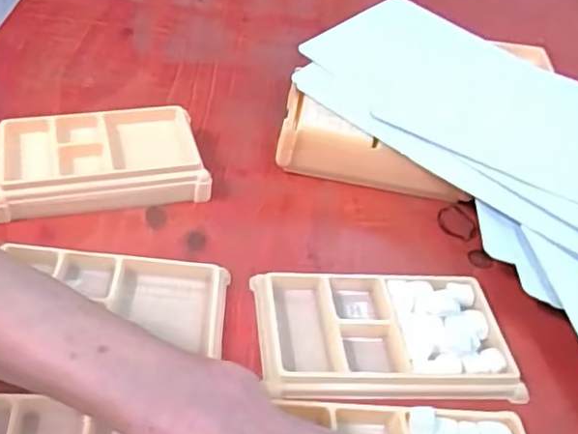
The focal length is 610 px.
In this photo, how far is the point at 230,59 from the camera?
0.565 m

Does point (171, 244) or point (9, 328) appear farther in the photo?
point (171, 244)

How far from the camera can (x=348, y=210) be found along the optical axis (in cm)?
42.9

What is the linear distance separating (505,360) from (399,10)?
12.81 inches

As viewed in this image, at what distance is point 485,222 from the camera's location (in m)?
0.398

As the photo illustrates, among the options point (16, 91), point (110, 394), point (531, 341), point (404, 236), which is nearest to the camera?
point (110, 394)

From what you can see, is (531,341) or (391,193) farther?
(391,193)

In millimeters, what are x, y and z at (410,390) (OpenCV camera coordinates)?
(61, 88, 325)

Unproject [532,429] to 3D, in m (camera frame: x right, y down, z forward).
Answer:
(0.121, 0.106, 0.330)

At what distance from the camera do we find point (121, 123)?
16.85 inches

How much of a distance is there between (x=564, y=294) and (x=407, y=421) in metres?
0.130

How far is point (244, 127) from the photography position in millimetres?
478

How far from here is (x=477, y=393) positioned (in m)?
0.333

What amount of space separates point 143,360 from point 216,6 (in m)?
0.509

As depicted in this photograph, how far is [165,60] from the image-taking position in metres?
0.548

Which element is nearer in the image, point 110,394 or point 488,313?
point 110,394

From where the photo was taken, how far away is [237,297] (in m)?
0.366

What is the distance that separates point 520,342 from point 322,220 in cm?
13.6

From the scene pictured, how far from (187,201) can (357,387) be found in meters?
0.165

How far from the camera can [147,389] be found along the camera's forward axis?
223 millimetres

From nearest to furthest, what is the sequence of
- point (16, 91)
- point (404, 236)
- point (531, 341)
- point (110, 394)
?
point (110, 394)
point (531, 341)
point (404, 236)
point (16, 91)

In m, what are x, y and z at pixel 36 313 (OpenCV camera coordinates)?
(-0.097, 0.037, 0.227)

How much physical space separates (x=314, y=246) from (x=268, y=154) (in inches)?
3.69
